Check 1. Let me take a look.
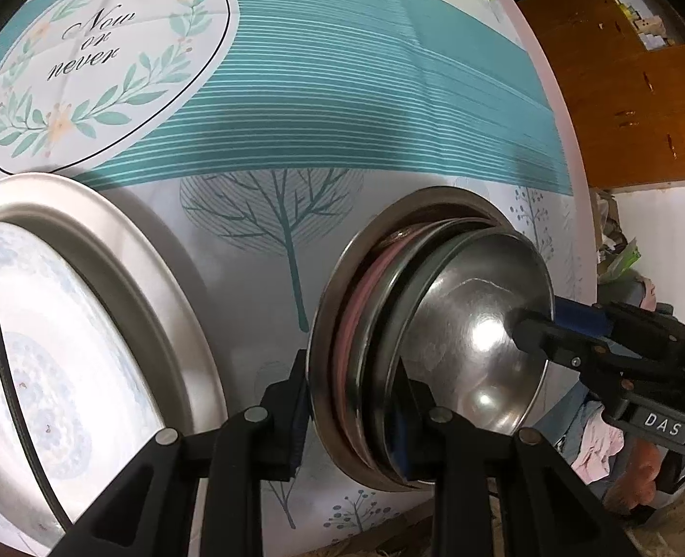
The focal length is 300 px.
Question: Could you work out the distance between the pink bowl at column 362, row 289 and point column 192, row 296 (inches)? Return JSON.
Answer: {"estimate_in": 3.2}

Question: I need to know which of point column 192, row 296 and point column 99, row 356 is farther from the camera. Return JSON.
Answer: {"estimate": "point column 192, row 296"}

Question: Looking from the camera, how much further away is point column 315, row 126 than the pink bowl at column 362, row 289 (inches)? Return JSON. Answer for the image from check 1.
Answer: {"estimate_in": 2.2}

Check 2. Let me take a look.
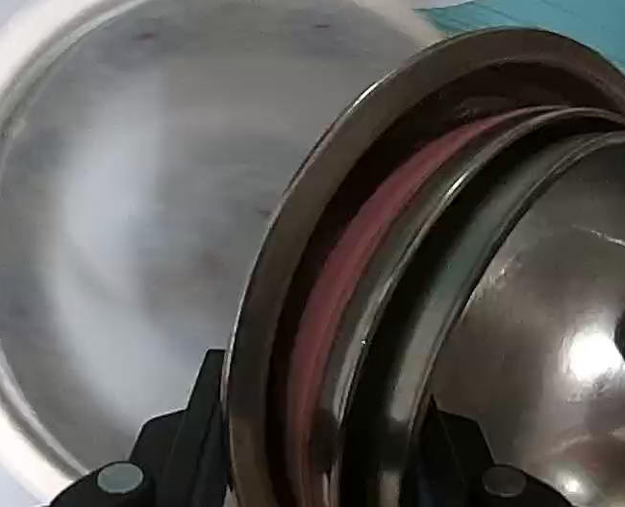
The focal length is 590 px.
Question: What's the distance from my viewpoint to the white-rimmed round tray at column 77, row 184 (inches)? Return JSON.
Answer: {"estimate_in": 7.5}

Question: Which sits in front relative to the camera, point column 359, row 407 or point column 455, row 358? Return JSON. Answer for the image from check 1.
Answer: {"estimate": "point column 359, row 407"}

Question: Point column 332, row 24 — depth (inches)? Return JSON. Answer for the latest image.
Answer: {"estimate_in": 8.2}

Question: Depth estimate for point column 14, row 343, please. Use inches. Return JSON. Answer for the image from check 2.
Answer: {"estimate_in": 7.1}

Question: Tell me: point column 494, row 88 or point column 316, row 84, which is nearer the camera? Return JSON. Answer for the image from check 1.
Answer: {"estimate": "point column 316, row 84"}

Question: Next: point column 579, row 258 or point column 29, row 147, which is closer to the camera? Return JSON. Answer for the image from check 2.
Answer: {"estimate": "point column 579, row 258"}

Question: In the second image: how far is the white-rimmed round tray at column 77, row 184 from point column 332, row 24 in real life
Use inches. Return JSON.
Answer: {"estimate_in": 4.3}

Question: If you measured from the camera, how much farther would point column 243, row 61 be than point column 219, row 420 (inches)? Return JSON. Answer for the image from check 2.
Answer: {"estimate_in": 4.4}

